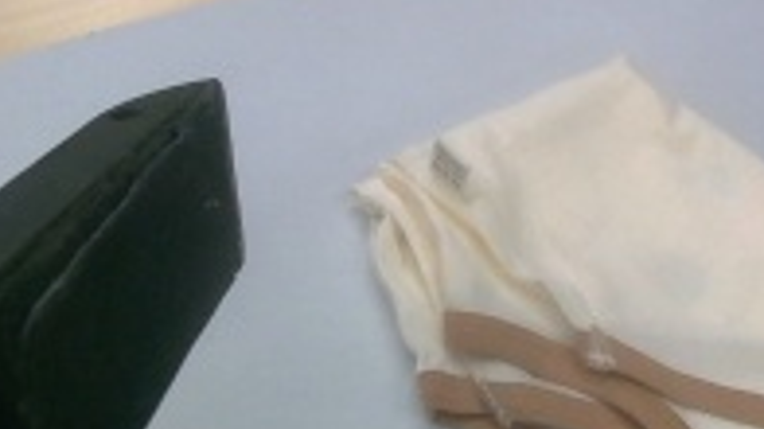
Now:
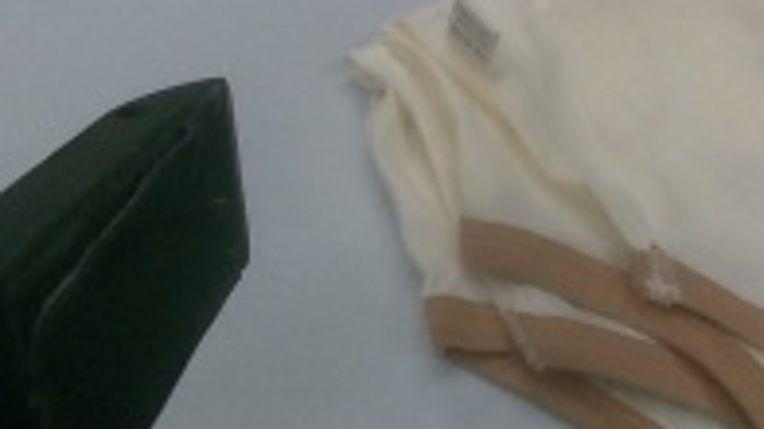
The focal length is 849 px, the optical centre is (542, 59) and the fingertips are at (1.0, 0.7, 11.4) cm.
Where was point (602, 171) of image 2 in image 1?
[554, 270]
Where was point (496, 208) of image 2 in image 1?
[471, 302]
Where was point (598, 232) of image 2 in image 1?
[550, 317]
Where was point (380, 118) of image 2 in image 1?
[379, 237]
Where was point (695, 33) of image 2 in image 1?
[628, 157]
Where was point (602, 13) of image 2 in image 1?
[553, 145]
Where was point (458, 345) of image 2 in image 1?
[444, 408]
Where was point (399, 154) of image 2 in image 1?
[395, 263]
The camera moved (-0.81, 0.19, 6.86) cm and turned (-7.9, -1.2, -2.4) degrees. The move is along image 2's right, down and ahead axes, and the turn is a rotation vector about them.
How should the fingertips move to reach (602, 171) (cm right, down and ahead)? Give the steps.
Same point in image 1: (554, 270)
Lens distortion: small
Without the rotation = (554, 270) rotated by (7.9, 1.2, 2.4) degrees = (565, 150)
Disparity in x = 565 - 602 = -37 px
Pixels from centre = 565 - 542 = 23 px
Depth = (focal length * move right - pixels from centre * move ahead) / disparity = (849 * (-0.81) - 23 * 6.86) / (-37) = (-687.69 - 157.78) / (-37) = -845.47 / (-37) = 22.9 cm
Right of the camera = (x - centre x) * depth / focal length = (602 - 542) * 22.9 / 849 = 1.6 cm
Down from the camera = (y - centre y) * depth / focal length = (171 - 59) * 22.9 / 849 = 3.0 cm
From the fingertips = (right, down, depth) - fingertips = (1.6, 3.0, 22.9) - (1.0, 0.7, 11.4) = (0.6, 2.3, 11.5) cm
Between the fingers? no
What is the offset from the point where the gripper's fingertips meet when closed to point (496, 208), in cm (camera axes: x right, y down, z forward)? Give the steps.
Same point in image 1: (471, 302)
Lens distortion: small
Without the rotation = (471, 302) rotated by (7.9, 1.2, 2.4) degrees = (483, 176)
Disparity in y = 176 - 208 = -32 px
Pixels from centre = 176 - 59 = 117 px
Depth = (focal length * move down - pixels from centre * move ahead) / disparity = (849 * 0.19 - 117 * 6.86) / (-32) = (161.31 - 802.62) / (-32) = -641.31 / (-32) = 20.0 cm
Right of the camera = (x - centre x) * depth / focal length = (496 - 542) * 20.0 / 849 = -1.1 cm
Down from the camera = (y - centre y) * depth / focal length = (208 - 59) * 20.0 / 849 = 3.5 cm
From the fingertips = (right, down, depth) - fingertips = (-1.1, 3.5, 20.0) - (1.0, 0.7, 11.4) = (-2.1, 2.8, 8.6) cm
Between the fingers? no
